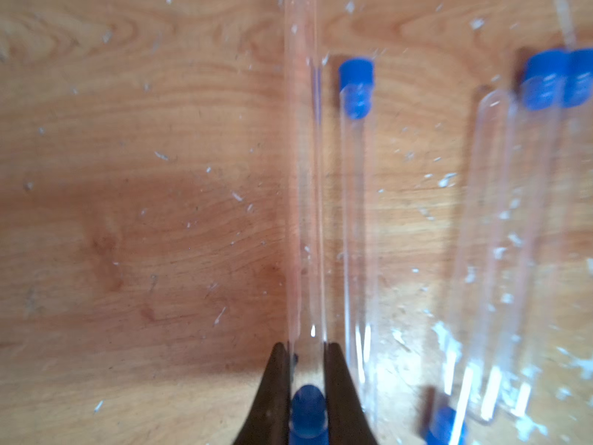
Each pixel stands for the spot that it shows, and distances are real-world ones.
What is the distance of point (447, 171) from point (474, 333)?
7.5 centimetres

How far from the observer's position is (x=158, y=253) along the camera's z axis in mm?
121

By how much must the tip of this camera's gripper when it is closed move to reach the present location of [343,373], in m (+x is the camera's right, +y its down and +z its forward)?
(0.009, -0.004, -0.018)

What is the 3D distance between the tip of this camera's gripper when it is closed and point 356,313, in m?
0.03

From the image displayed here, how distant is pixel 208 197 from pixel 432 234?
109 millimetres

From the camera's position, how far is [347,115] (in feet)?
0.39

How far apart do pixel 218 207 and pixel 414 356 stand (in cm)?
11.6

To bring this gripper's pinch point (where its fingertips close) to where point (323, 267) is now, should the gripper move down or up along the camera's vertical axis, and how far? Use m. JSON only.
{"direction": "up", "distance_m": 0.028}

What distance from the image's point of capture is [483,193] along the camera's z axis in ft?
0.38

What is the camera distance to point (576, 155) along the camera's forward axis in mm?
116

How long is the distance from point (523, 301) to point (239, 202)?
147 millimetres

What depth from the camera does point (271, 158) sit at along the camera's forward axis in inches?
4.71

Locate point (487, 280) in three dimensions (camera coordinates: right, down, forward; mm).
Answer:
(94, 27, 118)

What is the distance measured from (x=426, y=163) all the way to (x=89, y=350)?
179 millimetres

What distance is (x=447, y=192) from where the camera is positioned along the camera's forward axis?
0.12 metres

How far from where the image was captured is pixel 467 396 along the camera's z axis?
119 millimetres

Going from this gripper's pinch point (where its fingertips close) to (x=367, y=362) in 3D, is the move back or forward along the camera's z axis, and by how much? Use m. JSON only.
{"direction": "forward", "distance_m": 0.023}

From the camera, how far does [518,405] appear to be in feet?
0.39

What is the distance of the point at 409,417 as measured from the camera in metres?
0.12

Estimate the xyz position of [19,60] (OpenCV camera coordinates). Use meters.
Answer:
(-0.128, -0.071, 0.122)

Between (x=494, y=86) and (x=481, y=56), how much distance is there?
0.052 feet

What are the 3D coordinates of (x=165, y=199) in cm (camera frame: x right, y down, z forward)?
(-6.1, -1.0, 12.1)
